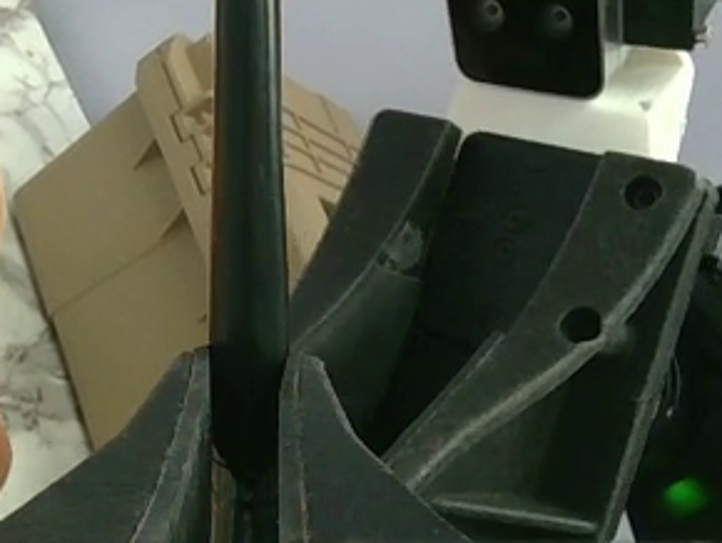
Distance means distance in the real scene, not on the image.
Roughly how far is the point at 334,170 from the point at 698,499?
0.428m

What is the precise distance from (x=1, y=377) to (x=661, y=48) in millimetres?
499

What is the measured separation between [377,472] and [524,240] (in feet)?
0.436

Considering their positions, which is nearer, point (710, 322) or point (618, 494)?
point (618, 494)

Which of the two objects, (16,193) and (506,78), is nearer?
(506,78)

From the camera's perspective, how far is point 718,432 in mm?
306

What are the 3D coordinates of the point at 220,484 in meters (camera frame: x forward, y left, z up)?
(0.132, 0.019, -0.029)

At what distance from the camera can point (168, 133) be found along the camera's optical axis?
622mm

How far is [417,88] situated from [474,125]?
0.581m

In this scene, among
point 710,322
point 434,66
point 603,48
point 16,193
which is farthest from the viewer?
point 434,66

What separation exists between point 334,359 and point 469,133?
86mm

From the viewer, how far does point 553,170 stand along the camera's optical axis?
22.5 centimetres

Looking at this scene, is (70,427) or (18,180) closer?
(70,427)

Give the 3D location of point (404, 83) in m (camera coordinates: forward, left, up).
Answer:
(0.829, -0.036, 0.160)

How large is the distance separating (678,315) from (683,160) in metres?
0.580

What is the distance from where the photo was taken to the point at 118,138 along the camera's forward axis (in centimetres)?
66.2

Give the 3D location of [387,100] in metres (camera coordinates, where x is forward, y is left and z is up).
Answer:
(0.835, -0.022, 0.146)

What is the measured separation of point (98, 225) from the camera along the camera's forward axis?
2.189 ft

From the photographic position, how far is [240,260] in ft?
0.450

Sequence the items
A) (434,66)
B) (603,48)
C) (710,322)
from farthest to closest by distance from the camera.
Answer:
1. (434,66)
2. (710,322)
3. (603,48)

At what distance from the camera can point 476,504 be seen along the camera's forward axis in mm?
183

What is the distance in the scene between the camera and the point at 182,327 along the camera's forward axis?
0.623 meters

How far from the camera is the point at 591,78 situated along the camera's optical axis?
9.48 inches
